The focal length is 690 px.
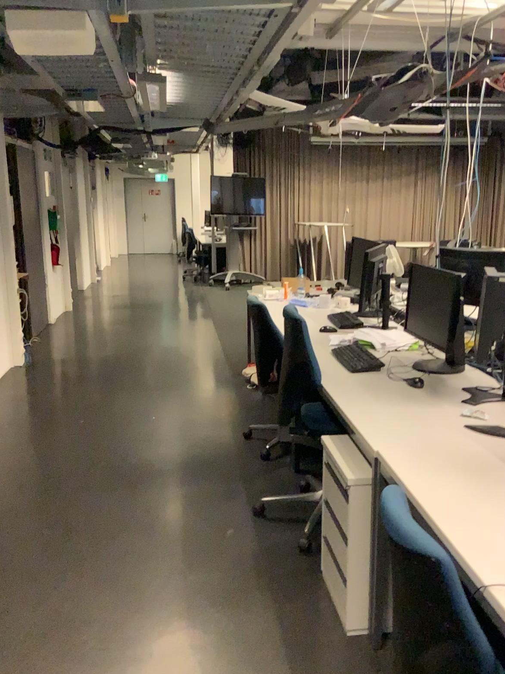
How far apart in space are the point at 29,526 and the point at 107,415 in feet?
5.58

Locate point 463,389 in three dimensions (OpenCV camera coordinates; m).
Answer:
(0.90, 0.22, 2.90)

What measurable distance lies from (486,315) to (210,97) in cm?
203

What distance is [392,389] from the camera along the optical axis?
293 cm

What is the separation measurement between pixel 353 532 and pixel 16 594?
1362 millimetres

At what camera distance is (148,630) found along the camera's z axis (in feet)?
8.14

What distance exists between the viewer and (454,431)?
240 cm

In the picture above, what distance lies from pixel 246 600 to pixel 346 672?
536mm

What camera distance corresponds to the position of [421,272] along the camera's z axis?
326cm

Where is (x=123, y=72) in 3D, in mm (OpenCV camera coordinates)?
(-648, -1329, 3519)

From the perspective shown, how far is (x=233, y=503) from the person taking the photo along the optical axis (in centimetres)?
352

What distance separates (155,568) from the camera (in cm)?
289

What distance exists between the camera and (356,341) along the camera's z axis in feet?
12.8

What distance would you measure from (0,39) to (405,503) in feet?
6.28

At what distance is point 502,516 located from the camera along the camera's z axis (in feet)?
5.79

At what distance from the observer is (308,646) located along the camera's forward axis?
7.85 feet

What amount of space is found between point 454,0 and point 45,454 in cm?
330

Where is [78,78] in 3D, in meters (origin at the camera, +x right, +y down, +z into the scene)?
(-0.84, -1.25, 3.39)
